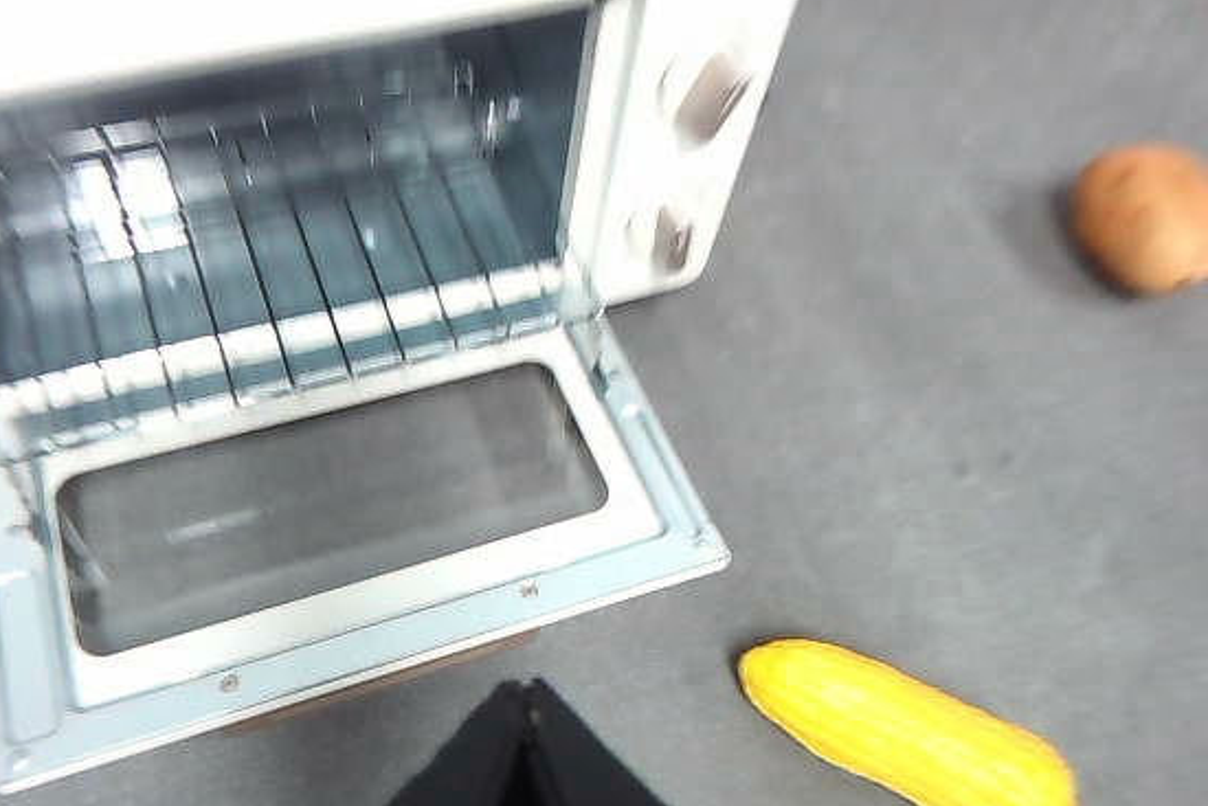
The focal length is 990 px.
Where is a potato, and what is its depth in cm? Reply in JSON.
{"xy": [1143, 196], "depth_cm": 51.5}
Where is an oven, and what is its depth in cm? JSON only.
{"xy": [233, 295], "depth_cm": 45.5}
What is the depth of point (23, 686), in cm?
36.8
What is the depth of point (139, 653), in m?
0.382
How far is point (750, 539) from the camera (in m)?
0.473
